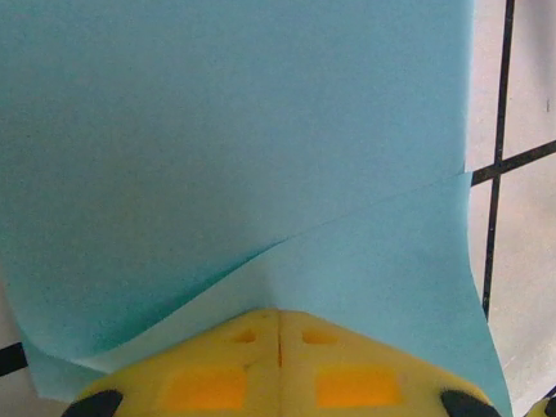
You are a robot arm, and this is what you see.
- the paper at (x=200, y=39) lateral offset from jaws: Left: 1.1 centimetres
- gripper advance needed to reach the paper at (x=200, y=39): 0.5 centimetres
